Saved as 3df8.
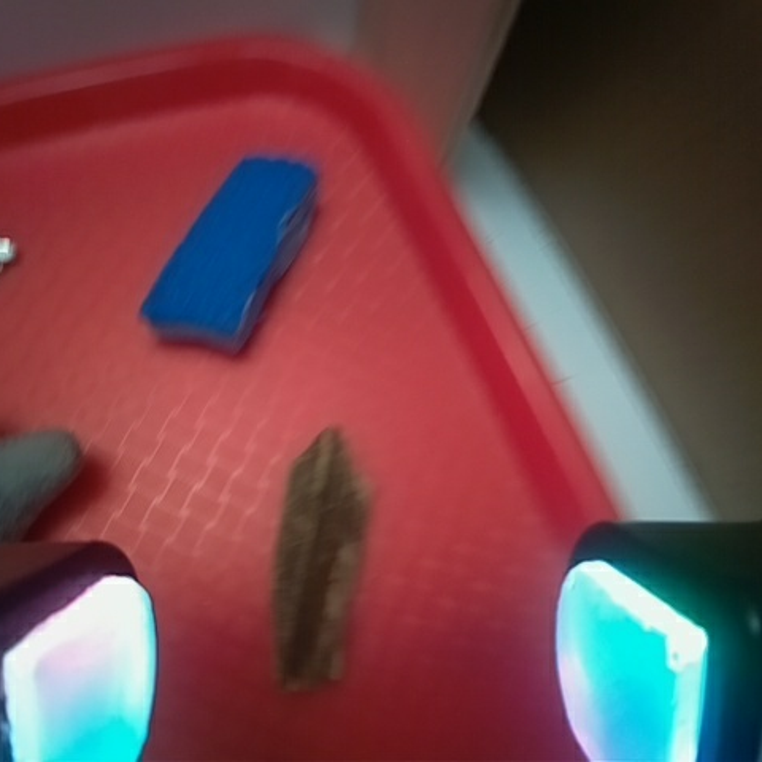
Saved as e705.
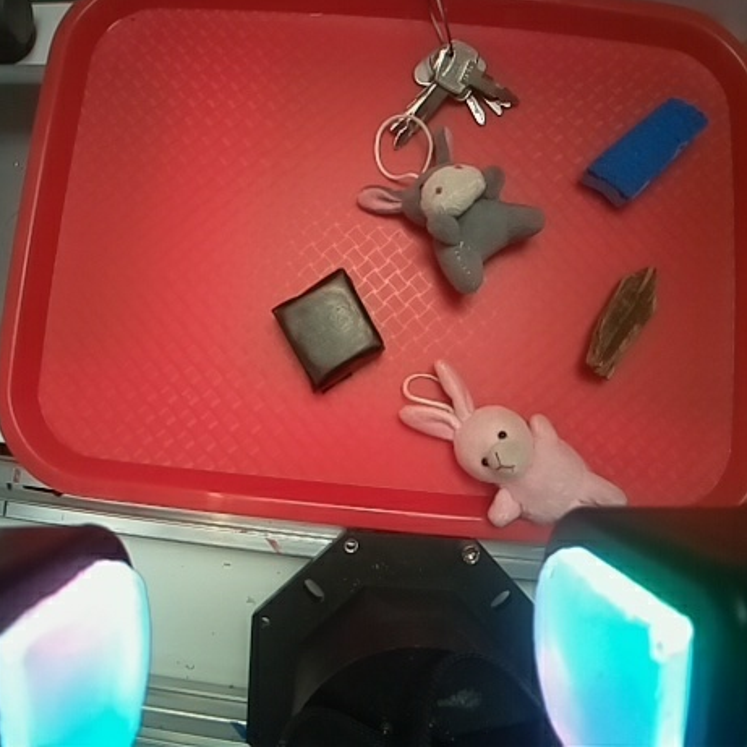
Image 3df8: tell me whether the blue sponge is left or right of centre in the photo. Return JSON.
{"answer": "left"}
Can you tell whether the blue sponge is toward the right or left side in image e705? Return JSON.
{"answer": "right"}
